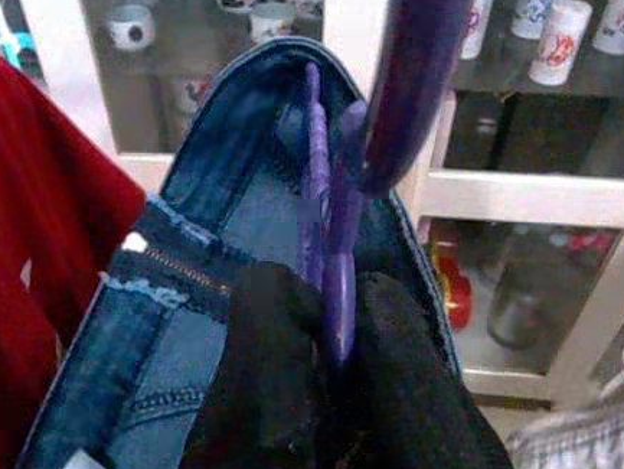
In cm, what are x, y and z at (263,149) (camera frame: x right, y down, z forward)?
(-1.8, -3.1, 21.2)

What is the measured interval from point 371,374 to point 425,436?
1.1 centimetres

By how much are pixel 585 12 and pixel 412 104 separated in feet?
2.340

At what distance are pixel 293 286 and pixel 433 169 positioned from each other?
703mm

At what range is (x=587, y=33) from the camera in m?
0.705

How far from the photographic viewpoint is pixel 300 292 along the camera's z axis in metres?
0.082

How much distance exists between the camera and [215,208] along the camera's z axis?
0.221 m

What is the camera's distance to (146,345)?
221 mm

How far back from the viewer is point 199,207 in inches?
8.73

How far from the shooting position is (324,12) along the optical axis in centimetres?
58.2

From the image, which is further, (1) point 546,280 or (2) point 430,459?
(1) point 546,280

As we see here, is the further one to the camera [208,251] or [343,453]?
[208,251]

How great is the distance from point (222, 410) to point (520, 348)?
3.461ft

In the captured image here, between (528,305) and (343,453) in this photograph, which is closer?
(343,453)

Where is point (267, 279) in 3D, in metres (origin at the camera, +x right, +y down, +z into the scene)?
(-0.006, 0.006, 0.083)

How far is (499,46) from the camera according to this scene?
0.707 meters

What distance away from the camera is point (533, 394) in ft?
3.518
